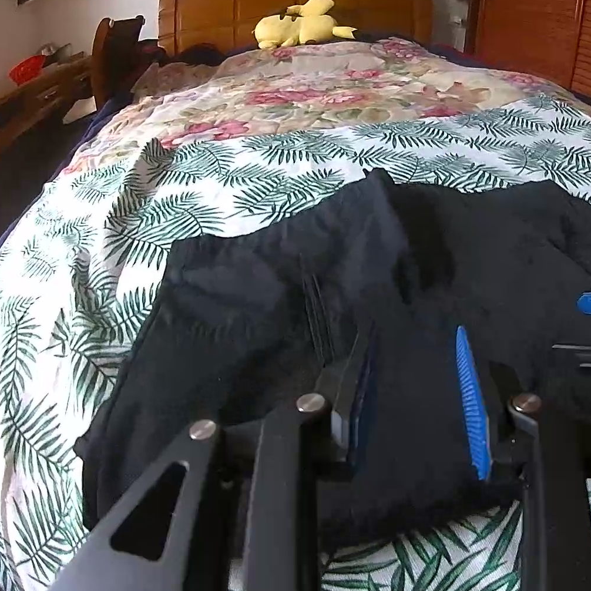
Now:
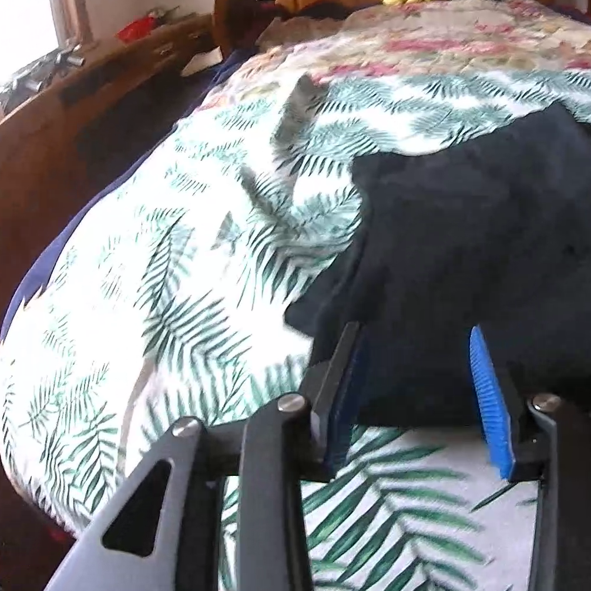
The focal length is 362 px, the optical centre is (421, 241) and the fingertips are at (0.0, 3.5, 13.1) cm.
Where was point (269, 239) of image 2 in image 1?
[85, 346]
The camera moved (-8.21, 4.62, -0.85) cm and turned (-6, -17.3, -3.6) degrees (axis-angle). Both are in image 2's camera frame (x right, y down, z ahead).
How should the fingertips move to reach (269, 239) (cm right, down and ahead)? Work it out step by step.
Same point in image 1: (85, 346)
Lens distortion: too large to triangulate
Estimated depth ≈ 26.7 cm
Right of the camera ≈ -11.9 cm
Down from the camera ≈ -0.2 cm
Offset = (right, down, depth) - fingertips = (-11.9, -0.2, 26.7) - (0.0, 3.5, 13.1) = (-11.9, -3.7, 13.6) cm
Between the fingers? no
